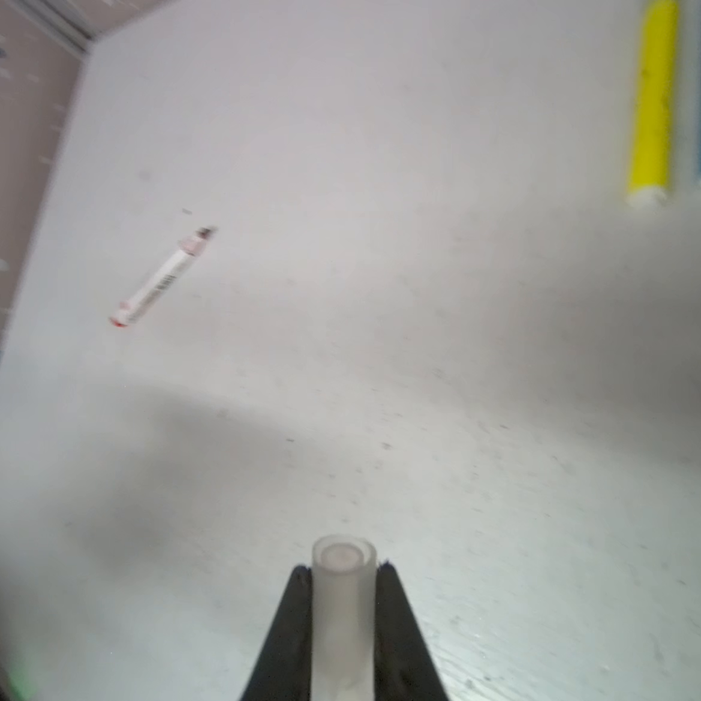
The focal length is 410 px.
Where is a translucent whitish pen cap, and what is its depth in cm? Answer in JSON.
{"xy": [343, 556], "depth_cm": 9.0}
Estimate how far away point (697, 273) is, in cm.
18.0
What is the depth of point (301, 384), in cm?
27.8
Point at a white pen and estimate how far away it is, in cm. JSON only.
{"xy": [191, 246], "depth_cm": 35.4}
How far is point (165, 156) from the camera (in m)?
0.423
